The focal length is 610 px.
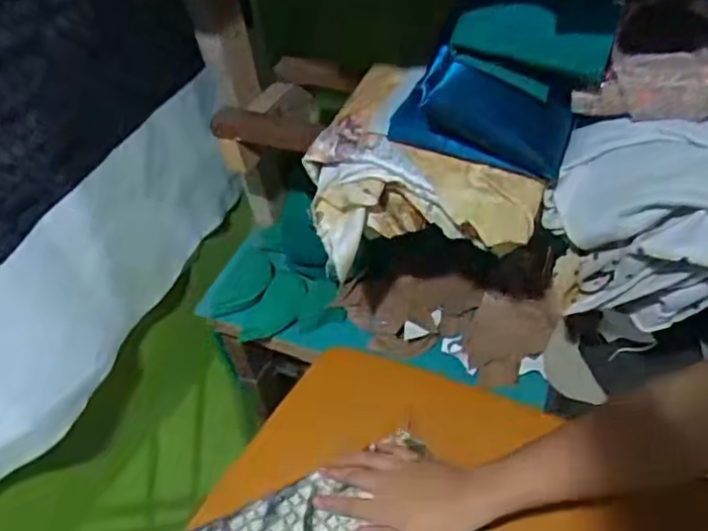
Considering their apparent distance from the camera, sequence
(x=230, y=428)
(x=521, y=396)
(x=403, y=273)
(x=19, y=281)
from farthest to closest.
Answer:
(x=230, y=428) > (x=403, y=273) > (x=521, y=396) > (x=19, y=281)

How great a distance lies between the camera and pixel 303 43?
87.9 centimetres

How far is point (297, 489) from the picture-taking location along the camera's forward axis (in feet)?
1.871

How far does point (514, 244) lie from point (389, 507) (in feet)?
0.880

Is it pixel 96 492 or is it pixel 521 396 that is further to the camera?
pixel 96 492

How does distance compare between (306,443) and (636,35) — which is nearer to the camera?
(636,35)

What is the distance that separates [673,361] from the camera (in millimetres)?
750

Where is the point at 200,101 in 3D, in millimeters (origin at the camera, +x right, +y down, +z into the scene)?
(-220, -236, 896)

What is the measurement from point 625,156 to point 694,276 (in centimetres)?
12.0

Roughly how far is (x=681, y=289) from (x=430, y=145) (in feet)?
0.881

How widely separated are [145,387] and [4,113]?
0.538 meters

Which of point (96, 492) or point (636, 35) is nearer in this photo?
point (636, 35)

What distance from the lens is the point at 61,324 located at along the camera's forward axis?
0.750m

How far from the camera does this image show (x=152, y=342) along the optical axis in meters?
1.007

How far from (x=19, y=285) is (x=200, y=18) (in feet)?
1.242

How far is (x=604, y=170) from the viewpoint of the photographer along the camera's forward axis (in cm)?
53.9

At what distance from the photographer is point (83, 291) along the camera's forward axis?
2.532 ft

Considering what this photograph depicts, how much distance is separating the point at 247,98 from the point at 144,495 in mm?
691

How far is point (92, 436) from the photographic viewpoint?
94.5cm

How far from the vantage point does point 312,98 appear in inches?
36.89

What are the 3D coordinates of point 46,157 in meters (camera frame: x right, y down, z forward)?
(-0.325, -0.114, 0.662)

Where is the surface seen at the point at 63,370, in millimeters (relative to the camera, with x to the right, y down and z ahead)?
(-365, 133, 774)

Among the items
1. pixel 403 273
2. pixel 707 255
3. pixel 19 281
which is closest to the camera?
pixel 707 255
